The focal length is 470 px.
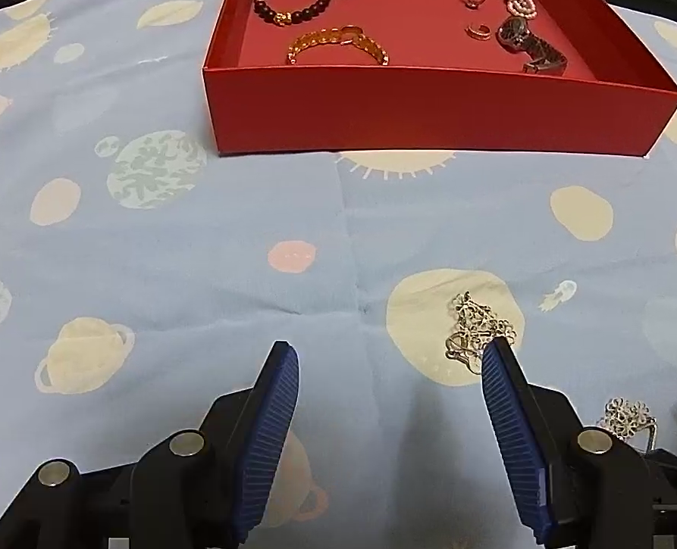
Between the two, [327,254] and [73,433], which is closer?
[73,433]

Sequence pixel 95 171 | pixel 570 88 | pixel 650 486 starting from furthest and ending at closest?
pixel 95 171, pixel 570 88, pixel 650 486

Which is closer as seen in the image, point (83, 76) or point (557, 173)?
point (557, 173)

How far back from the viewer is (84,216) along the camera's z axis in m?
0.20

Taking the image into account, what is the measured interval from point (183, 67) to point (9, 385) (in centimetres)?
19.9

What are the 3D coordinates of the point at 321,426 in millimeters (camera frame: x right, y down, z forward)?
(-7, 52, 154)

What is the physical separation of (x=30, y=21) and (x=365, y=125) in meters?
0.32

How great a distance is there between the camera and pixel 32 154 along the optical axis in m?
0.22

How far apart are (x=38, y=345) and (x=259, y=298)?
0.319ft

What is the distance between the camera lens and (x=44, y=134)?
22.3 centimetres

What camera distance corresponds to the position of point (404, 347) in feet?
0.56

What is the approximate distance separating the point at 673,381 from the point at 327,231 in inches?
6.41

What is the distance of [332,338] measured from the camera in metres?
0.17

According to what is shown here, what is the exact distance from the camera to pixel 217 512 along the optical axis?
7.1 cm

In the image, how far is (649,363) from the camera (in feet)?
0.54

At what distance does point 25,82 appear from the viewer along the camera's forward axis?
24.9 centimetres

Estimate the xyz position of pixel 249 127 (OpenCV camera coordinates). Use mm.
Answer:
(-41, -65, 200)

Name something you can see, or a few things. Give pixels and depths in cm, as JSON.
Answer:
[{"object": "red tray", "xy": [434, 106], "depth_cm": 19.5}]
